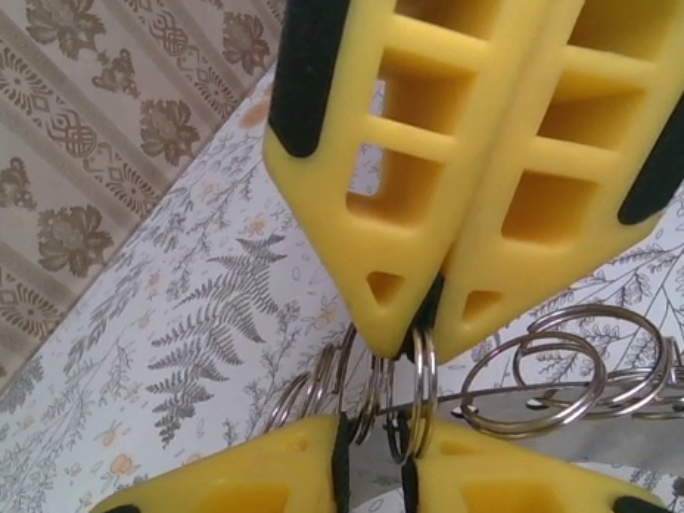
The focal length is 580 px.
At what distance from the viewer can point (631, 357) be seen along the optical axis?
242 millimetres

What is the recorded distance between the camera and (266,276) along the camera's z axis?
1.303 ft

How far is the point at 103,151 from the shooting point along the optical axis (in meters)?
0.537

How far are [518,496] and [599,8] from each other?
0.194ft

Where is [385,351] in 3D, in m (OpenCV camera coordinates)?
(0.006, 0.013, 0.082)

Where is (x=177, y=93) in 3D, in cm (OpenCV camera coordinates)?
(-16.8, -16.7, 58.5)

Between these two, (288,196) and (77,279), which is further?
(77,279)

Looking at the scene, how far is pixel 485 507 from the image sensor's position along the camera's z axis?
0.231 ft

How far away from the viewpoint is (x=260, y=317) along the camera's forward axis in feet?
1.226

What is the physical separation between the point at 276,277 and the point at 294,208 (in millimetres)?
325

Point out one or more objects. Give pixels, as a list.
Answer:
- split ring (417, 384)

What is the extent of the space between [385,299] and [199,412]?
299mm

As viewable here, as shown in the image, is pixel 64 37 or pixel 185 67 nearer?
pixel 64 37

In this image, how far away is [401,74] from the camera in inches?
2.60

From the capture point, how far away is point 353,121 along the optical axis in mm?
61

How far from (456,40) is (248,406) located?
0.994 ft

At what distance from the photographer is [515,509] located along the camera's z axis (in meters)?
0.072

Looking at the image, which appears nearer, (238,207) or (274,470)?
(274,470)
